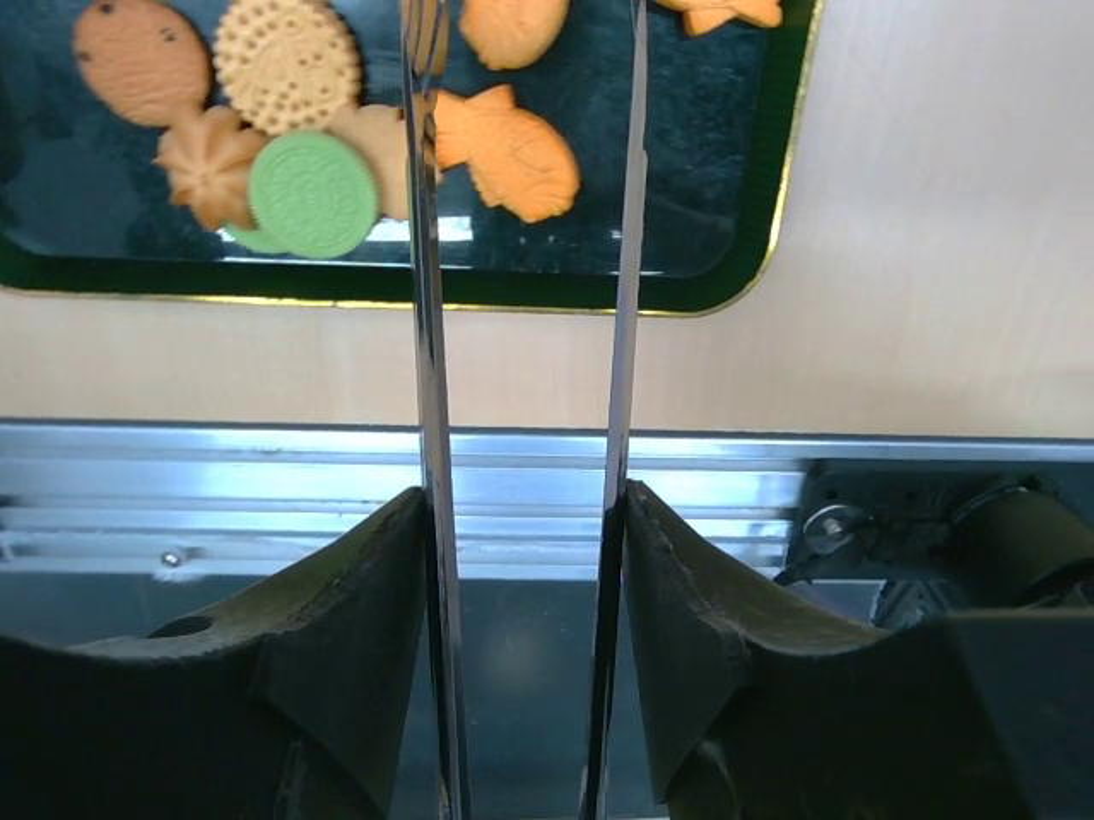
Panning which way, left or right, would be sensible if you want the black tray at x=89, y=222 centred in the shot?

left

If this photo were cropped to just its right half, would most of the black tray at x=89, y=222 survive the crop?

no

